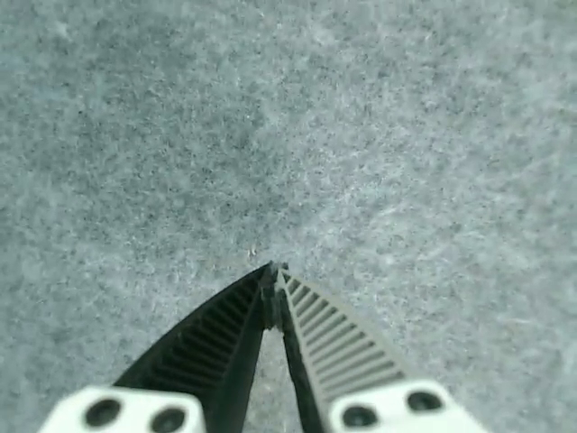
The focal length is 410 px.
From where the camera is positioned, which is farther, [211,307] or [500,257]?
[500,257]

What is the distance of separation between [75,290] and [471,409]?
0.488 ft

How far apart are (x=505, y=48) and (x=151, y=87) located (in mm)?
121

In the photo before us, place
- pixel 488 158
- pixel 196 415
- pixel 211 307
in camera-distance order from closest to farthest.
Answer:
pixel 196 415, pixel 211 307, pixel 488 158

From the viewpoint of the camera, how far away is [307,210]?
0.467 ft

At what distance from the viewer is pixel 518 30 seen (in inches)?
5.31

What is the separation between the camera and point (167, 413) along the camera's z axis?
0.072m

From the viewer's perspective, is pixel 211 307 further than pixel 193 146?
No

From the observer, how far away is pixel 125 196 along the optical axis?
146 millimetres

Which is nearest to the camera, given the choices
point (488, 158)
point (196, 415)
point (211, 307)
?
point (196, 415)

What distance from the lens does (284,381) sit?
148 mm

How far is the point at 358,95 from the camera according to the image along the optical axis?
0.456ft

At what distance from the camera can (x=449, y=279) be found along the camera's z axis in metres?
0.142

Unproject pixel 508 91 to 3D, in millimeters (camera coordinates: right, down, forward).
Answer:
(74, -42, 136)

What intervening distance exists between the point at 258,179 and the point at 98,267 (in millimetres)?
66

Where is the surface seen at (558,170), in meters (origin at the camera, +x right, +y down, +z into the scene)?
(0.091, -0.015, 0.137)

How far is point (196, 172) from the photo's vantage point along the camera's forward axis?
0.144 metres

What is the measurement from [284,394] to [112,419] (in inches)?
3.42

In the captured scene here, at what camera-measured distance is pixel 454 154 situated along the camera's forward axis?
0.455 feet

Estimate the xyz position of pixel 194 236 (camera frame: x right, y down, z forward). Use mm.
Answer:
(-33, 7, 145)

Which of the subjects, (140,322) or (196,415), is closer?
(196,415)

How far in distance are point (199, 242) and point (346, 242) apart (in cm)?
5.2

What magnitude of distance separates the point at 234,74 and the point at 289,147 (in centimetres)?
3.1
